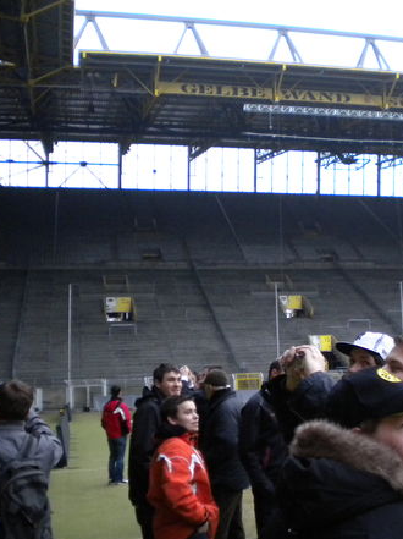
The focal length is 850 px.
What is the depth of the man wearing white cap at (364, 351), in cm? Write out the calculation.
Endpoints: (345, 356), (393, 338)
True size ≈ 28.7 cm
Apparent size = √((393 − 345)² + (356 − 338)²) = 51 px
Distance = focal length × true size ÷ apparent size = 850 × 28.7 ÷ 51 = 478.3 cm
